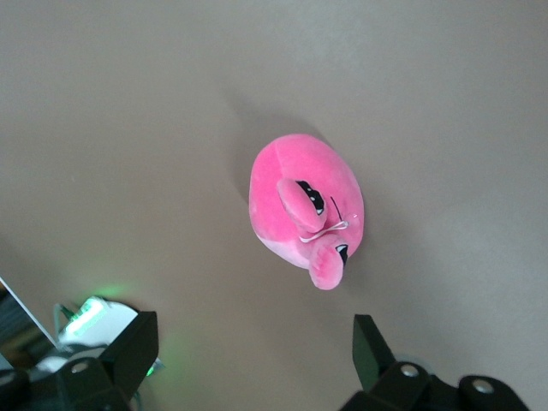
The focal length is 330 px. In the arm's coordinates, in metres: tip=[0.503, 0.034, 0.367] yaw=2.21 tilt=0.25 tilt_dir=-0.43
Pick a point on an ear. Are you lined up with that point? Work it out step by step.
Ear: at (328, 257)
Going straight down, the gripper lands at: (321, 202)
Offset right in the picture ≈ 0.023 m
Offset up in the picture ≈ -0.026 m
Picture right, in the arm's axes = (cos(yaw), sin(yaw)) = (cos(2.21), sin(2.21)) = (-0.597, 0.803)
Picture up, in the arm's axes = (-sin(yaw), cos(yaw)) = (-0.803, -0.597)
Move = offset right × picture right + offset up × picture up = 0.023 × (-0.597, 0.803) + (-0.026) × (-0.803, -0.597) = (0.007, 0.034) m
Goal = tip + move = (0.503, 0.034) + (0.007, 0.034) = (0.510, 0.068) m
Distance to move = √(0.007² + 0.034²) = 0.035 m
Lined up (within 0.02 m)? 0.035 ≥ 0.02, so no
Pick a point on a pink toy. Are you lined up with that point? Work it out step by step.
Pink toy: at (305, 194)
Going straight down, the gripper lands at: (321, 202)
Offset right in the picture ≈ -0.001 m
Offset up in the picture ≈ 0.038 m
Picture right, in the arm's axes = (cos(yaw), sin(yaw)) = (cos(2.21), sin(2.21)) = (-0.597, 0.803)
Picture up, in the arm's axes = (-sin(yaw), cos(yaw)) = (-0.803, -0.597)
Move = offset right × picture right + offset up × picture up = -0.001 × (-0.597, 0.803) + 0.038 × (-0.803, -0.597) = (-0.030, -0.023) m
Goal = tip + move = (0.503, 0.034) + (-0.030, -0.023) = (0.473, 0.011) m
Distance to move = √((-0.030)² + (-0.023)²) = 0.038 m
Lined up (within 0.02 m)? 0.038 ≥ 0.02, so no
